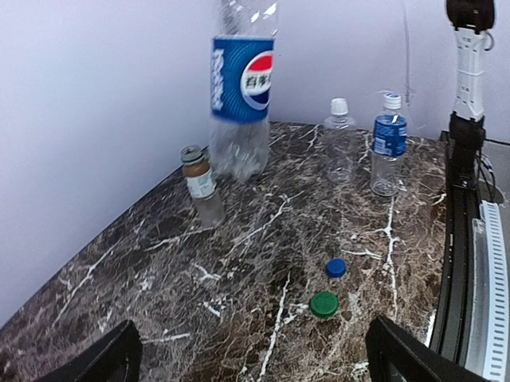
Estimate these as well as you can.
[request] In a camera frame with z pointing forward, is the z-offset from the dark blue cap near (337, 267) to the Pepsi bottle near (241, 60) positive or negative?
[reply] Negative
[request] Picture this frame reflected across its horizontal center line. On which side of the Pepsi bottle near (241, 60), right or left, does the dark blue cap near (337, 267) land?
[reply] Right
[request] To line the Pepsi bottle near (241, 60) up vertically with the dark blue cap near (337, 267) in the picture, must the Pepsi bottle near (241, 60) slide to the left?
[reply] No
[request] If both were the same real size, which would look smaller in the photo: the dark blue cap near (337, 267) or the Pepsi bottle near (241, 60)?
[reply] The dark blue cap
